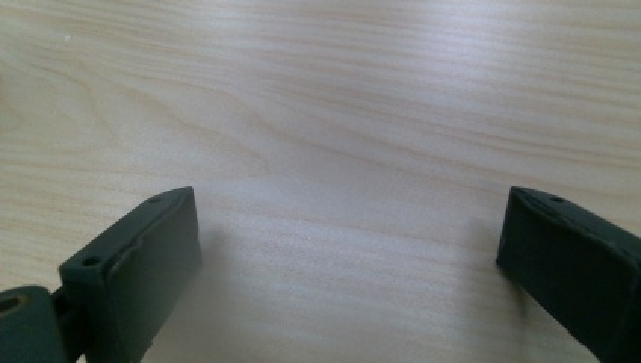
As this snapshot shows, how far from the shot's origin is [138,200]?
10.8cm

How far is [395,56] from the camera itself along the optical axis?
5.46 inches

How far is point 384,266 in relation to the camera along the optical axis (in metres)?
0.099

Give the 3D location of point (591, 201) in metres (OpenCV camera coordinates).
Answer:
(0.092, 0.007, 0.110)

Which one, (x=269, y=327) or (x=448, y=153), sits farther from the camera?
(x=448, y=153)

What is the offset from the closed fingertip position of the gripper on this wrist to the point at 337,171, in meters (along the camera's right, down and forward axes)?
(-0.003, -0.010, 0.002)

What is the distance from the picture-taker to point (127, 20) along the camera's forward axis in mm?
148

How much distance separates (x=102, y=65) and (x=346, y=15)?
0.353ft

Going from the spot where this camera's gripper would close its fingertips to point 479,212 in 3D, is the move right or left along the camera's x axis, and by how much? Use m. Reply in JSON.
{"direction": "right", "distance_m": 0.044}

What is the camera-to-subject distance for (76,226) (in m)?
0.104

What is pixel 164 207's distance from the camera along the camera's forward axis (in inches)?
2.93

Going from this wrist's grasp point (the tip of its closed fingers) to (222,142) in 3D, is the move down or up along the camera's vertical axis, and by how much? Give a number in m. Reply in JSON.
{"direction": "up", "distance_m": 0.020}

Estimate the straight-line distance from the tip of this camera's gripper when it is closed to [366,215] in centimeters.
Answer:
1.0

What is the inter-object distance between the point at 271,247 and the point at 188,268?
25mm

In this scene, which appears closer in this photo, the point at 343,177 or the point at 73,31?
the point at 343,177

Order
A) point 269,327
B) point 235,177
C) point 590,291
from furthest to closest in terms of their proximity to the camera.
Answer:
point 235,177, point 269,327, point 590,291

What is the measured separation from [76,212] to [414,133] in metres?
0.119

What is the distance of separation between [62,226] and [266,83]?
85 millimetres

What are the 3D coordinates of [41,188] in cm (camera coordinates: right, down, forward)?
(-9.4, 0.2, 11.0)

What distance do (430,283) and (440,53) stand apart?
0.097 meters

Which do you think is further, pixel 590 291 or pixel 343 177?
pixel 343 177

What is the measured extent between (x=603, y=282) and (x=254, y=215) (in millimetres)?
87

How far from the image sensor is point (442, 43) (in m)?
0.143

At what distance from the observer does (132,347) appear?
0.061m

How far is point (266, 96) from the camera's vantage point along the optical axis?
12.8 centimetres

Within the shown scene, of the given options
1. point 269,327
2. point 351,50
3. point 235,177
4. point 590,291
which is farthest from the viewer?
point 351,50

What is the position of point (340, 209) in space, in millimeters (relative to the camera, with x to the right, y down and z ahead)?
(7, 9, 108)
